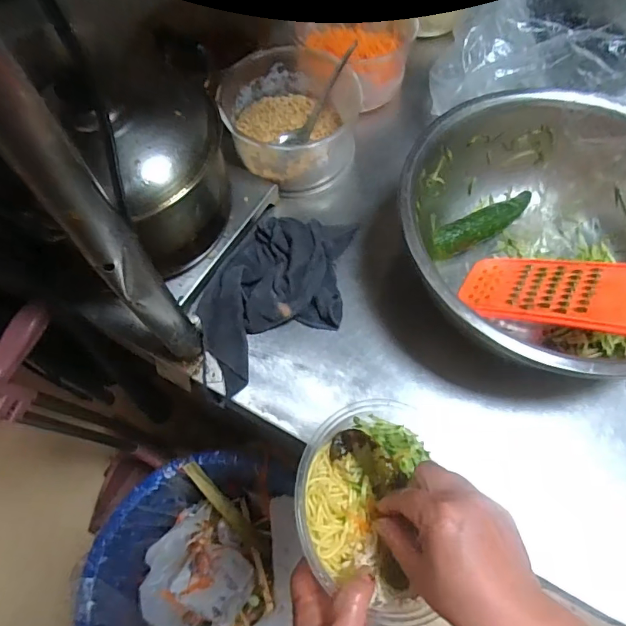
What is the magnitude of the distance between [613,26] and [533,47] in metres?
0.094

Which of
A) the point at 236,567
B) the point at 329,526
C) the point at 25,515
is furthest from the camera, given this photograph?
the point at 25,515

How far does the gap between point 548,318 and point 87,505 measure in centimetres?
124.0

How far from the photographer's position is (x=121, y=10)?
0.604m

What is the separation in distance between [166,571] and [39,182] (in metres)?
0.742

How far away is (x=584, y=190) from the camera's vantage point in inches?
22.90

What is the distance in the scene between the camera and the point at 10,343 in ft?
1.841

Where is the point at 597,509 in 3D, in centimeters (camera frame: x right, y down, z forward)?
(28.3, 19.5, 46.7)

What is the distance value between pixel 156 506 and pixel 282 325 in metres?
0.511

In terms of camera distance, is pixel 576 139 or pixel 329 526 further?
pixel 576 139

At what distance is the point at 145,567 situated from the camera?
82.8 cm

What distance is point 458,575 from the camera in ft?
0.946

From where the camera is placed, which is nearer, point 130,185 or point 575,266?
point 130,185

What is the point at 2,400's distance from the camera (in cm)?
56.7

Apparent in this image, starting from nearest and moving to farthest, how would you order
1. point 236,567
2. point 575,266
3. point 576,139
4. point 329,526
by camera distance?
point 329,526 < point 575,266 < point 576,139 < point 236,567

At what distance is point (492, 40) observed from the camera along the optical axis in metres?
0.682

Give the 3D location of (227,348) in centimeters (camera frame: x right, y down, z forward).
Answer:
(-9.7, 4.1, 53.4)

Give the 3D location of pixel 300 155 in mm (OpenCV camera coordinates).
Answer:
(-15, -192, 573)

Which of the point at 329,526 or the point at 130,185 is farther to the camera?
the point at 130,185

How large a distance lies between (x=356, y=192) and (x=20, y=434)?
1209 mm

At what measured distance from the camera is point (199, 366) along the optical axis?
1.753ft

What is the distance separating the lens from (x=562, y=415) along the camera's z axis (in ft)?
1.639
